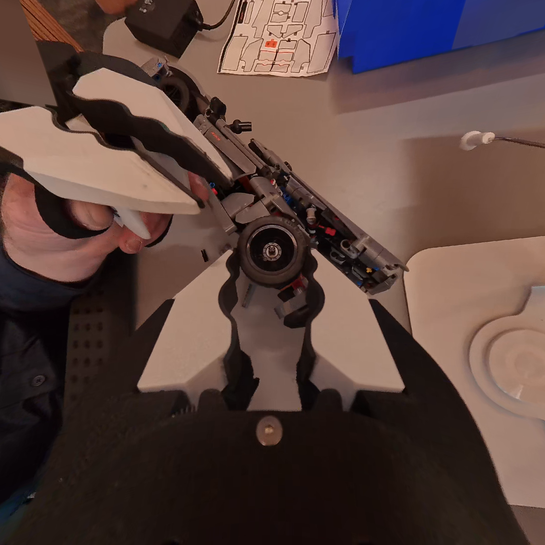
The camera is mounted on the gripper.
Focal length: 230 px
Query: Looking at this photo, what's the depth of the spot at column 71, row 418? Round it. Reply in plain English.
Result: I'd estimate 0.05 metres.
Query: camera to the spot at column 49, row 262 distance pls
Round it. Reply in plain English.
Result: It's 0.23 metres away.
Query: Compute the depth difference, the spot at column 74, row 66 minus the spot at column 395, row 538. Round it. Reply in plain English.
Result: Around 0.08 metres, I think.
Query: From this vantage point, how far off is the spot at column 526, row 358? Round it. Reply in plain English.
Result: Approximately 0.20 metres.
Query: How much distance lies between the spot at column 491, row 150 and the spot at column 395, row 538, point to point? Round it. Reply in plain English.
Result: Roughly 0.33 metres in a straight line.
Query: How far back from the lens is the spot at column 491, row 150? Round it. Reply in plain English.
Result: Its depth is about 0.24 metres.
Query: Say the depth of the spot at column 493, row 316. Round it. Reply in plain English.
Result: About 0.21 metres from the camera.
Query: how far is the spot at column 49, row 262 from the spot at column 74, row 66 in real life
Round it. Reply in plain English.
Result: approx 0.19 metres
